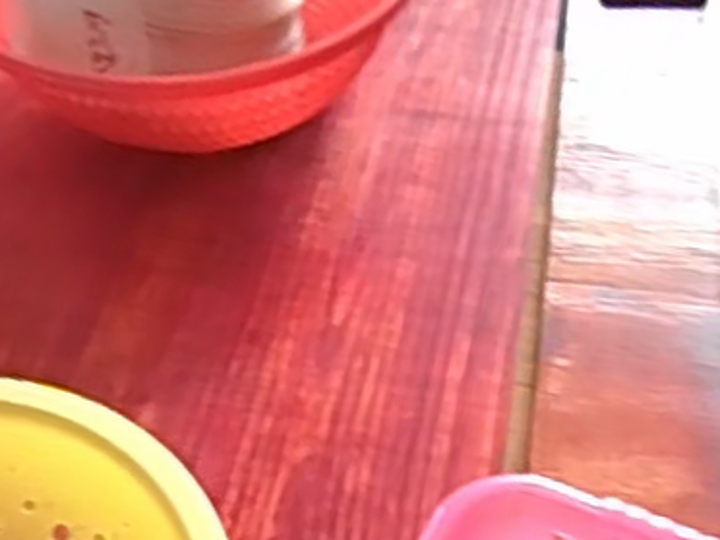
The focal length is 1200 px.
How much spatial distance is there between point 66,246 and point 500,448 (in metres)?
0.258

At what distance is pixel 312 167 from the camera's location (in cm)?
68.0

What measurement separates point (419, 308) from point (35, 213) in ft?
0.726

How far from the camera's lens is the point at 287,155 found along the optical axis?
687 mm

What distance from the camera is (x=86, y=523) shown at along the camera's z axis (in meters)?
0.506

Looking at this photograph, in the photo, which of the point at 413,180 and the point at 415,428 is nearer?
the point at 415,428

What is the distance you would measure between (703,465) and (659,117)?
0.246 m

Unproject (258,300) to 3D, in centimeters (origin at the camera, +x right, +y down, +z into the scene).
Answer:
(-5.1, 1.5, 61.3)

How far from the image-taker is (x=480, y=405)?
559 millimetres

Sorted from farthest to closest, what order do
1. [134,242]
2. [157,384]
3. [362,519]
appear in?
[134,242] → [157,384] → [362,519]

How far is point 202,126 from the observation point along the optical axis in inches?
24.49

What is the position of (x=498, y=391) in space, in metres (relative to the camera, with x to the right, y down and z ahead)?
(0.065, 0.057, 0.565)

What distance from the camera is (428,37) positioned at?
759mm

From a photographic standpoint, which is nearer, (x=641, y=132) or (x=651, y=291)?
(x=651, y=291)

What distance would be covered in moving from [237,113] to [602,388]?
230 millimetres

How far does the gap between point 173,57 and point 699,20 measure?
34.7 centimetres

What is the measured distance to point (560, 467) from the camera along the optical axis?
534 millimetres

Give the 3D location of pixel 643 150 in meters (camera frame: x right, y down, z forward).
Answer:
(0.165, -0.070, 0.683)

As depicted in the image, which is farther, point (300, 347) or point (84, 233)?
point (84, 233)

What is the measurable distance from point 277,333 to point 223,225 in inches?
3.24

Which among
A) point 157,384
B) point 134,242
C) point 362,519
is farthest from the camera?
point 134,242

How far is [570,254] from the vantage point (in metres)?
0.637

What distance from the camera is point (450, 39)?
75.7cm
